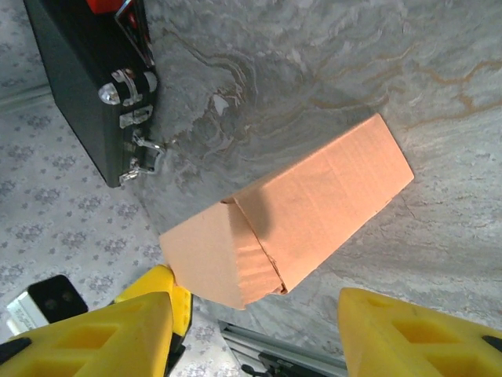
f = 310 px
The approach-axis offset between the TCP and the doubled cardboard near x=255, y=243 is three centimetres.
